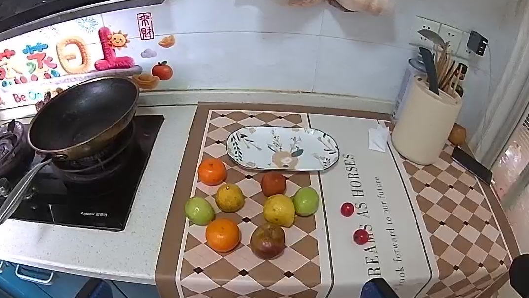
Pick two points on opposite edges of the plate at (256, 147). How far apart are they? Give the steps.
True size ≈ 28.5 cm
Opposite edges: (226, 145), (338, 151)
Size in pixels = √((338 - 226)² + (151 - 145)²) = 112 px
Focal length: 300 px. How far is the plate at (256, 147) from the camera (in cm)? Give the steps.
Depth = focal length · true size / size in pixels = 300 · 28.5 / 112 = 76.3 cm
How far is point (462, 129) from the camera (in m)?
0.753
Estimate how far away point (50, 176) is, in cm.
71.9
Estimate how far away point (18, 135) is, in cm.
79.3
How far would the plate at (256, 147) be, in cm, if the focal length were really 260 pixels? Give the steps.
Depth = focal length · true size / size in pixels = 260 · 28.5 / 112 = 66.2 cm
